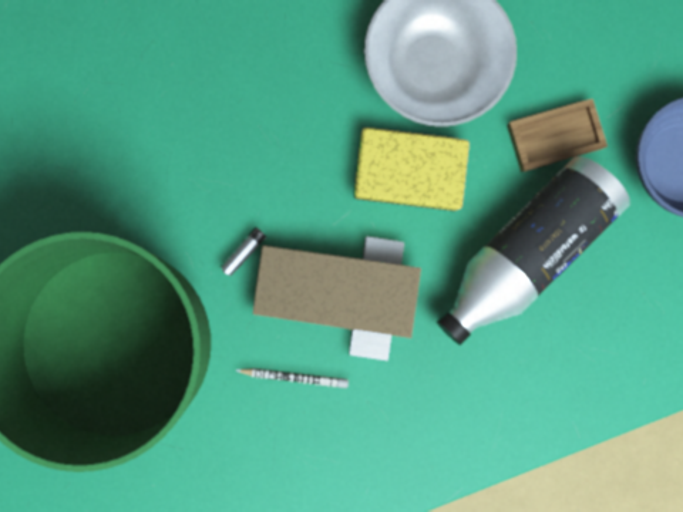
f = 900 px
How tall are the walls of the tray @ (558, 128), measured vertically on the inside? Roughly 0.8 centimeters
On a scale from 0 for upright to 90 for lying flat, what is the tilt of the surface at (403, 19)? Roughly 45 degrees
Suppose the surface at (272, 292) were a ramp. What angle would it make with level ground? Roughly 8 degrees
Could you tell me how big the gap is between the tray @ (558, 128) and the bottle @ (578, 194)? Roughly 0.7 centimeters
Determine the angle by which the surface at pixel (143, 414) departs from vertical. Roughly 90 degrees
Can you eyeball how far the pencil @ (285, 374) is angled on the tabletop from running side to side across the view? Roughly 6 degrees
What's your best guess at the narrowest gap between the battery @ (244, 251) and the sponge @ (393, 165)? Roughly 8.9 centimeters
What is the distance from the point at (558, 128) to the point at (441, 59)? Roughly 12.7 centimeters
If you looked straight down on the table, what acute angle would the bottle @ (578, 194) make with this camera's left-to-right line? Roughly 45 degrees
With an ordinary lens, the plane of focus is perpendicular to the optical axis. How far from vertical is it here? Roughly 84 degrees
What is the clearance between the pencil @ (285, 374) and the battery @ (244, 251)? Roughly 8.6 centimeters
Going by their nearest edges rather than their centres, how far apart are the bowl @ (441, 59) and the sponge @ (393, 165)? Roughly 1.1 centimeters
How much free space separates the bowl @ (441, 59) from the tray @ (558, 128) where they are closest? Roughly 3.2 centimeters
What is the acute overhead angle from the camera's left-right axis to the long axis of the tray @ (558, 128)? Roughly 16 degrees
